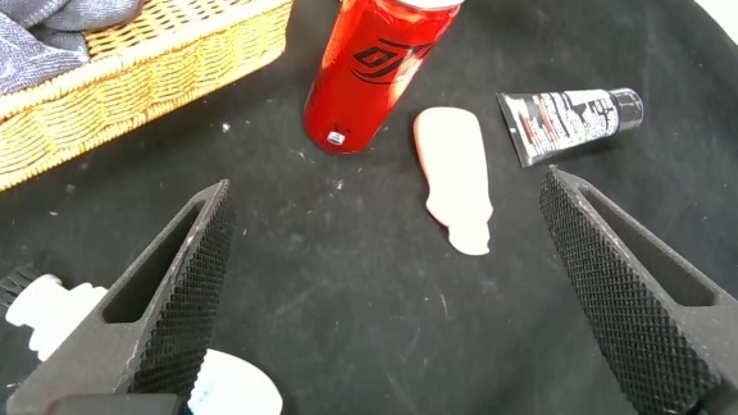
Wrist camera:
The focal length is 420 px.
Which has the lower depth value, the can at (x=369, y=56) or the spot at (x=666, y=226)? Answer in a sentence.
Looking at the can at (x=369, y=56) and the spot at (x=666, y=226), the camera sits closer to the can at (x=369, y=56).
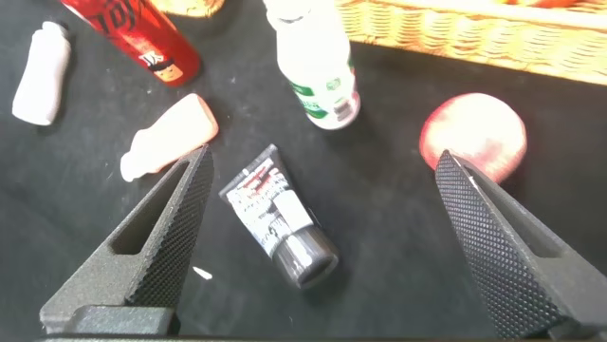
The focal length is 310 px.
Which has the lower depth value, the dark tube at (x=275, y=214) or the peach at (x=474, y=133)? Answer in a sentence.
Looking at the dark tube at (x=275, y=214) and the peach at (x=474, y=133), the camera sits closer to the peach.
